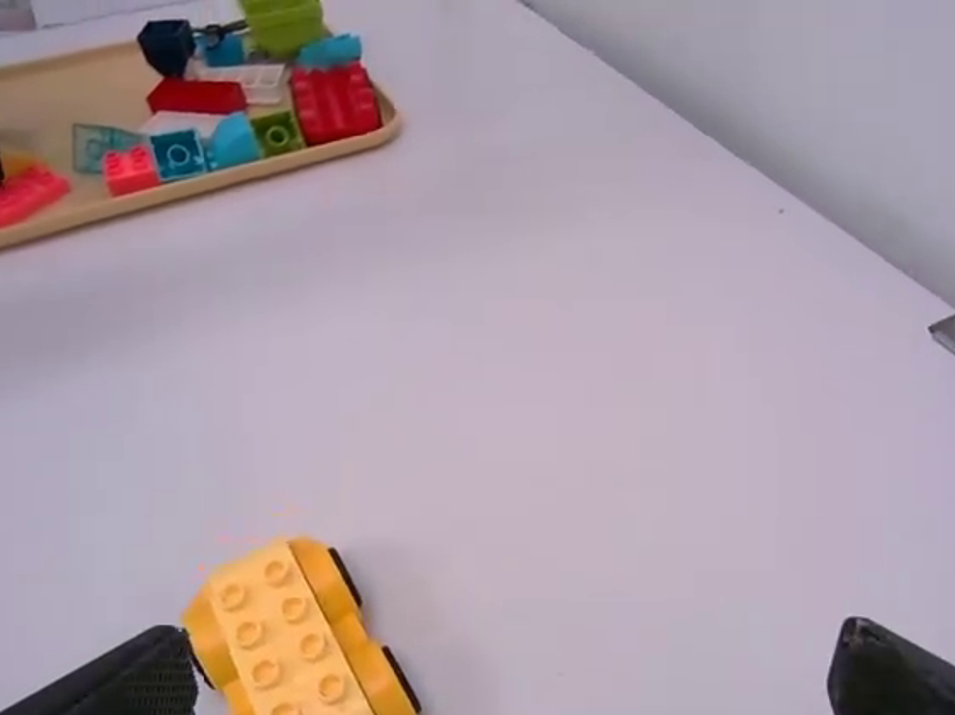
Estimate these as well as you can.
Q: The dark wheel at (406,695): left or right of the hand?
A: left
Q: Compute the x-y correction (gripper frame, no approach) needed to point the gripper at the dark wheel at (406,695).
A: left by 3.4 cm, down by 10.9 cm
